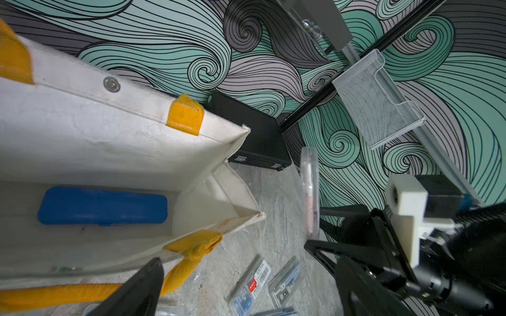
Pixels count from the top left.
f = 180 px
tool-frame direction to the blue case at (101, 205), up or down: down
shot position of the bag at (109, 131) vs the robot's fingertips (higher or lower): higher
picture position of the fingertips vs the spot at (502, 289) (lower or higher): higher
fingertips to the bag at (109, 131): left: 0.144 metres / up: 0.032 metres / forward: 0.113 metres
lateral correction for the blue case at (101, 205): left: 0.221 metres
